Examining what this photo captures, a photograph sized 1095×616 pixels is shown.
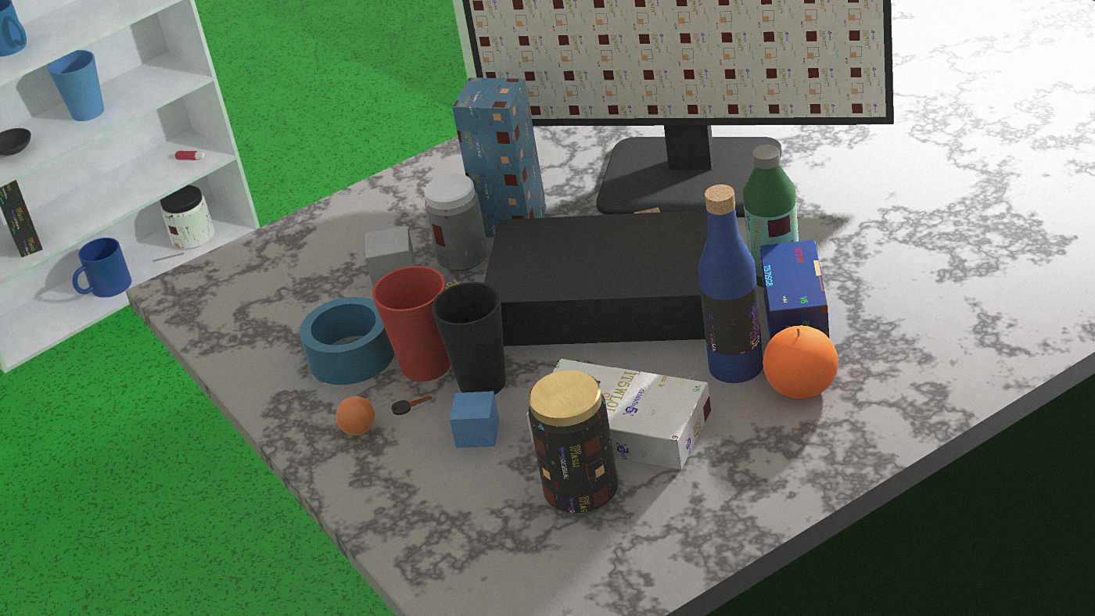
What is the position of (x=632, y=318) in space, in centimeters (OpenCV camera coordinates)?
(9.5, 1.2, 199.1)

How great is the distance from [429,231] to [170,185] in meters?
1.275

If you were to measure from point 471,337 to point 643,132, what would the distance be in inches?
22.27

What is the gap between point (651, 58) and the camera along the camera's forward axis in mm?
2153

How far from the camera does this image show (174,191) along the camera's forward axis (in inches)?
132.72

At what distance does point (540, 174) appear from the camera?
2.215 metres

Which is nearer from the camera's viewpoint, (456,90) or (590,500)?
(590,500)

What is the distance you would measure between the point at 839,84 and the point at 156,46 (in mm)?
1711

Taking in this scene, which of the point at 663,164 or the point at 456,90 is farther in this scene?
the point at 456,90

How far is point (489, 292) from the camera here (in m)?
1.944

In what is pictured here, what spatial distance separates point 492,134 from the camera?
211.5 cm

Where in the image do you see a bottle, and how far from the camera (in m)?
(729, 294), 1.857 m

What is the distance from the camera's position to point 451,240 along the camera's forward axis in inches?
83.99

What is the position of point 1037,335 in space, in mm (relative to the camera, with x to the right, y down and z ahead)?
(532, 30, 1925)

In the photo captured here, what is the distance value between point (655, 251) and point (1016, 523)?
1.943 ft

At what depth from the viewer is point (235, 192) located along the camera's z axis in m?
3.527

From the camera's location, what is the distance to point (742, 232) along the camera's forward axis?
2.150m

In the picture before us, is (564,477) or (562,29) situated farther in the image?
(562,29)
